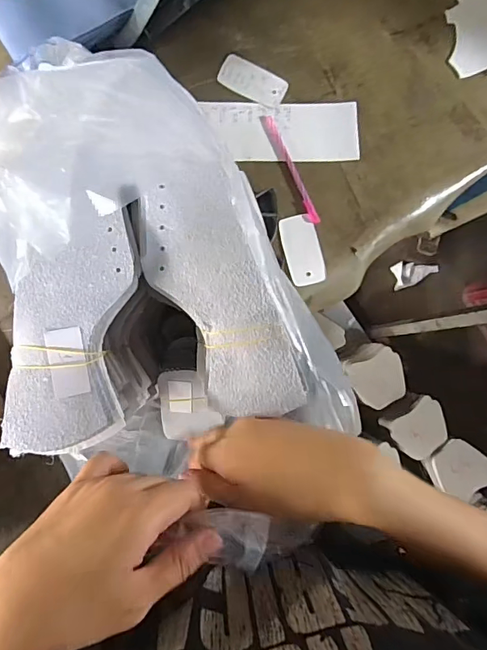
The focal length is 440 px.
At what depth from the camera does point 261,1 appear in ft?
2.25

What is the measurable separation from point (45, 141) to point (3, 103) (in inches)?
1.05

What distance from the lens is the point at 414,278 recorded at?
1558mm

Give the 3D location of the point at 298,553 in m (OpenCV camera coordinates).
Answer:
(0.034, 0.152, 0.304)

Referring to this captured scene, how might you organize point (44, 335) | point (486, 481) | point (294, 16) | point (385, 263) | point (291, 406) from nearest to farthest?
point (44, 335) → point (291, 406) → point (294, 16) → point (486, 481) → point (385, 263)

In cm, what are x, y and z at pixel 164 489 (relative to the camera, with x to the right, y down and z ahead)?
(-5.3, 10.5, 27.9)

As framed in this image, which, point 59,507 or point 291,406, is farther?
point 291,406

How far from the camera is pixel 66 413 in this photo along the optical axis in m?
0.31

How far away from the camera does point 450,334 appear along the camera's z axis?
1.61m

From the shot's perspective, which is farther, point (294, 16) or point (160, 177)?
point (294, 16)

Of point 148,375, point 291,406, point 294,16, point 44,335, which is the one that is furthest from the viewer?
point 294,16

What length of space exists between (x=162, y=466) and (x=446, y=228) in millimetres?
1283

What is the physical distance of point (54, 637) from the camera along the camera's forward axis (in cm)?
22.5

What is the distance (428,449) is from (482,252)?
756mm

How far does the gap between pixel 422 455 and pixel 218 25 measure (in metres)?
1.12

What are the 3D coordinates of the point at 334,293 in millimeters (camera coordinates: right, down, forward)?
(127, -48, 669)

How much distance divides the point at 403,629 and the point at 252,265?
23.4 cm

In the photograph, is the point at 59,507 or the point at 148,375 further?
the point at 148,375

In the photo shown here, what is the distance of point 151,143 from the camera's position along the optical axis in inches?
12.70

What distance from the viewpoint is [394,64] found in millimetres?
718

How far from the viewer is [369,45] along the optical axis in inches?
27.88

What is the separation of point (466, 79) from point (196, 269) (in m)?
0.67

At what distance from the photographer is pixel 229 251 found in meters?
0.33
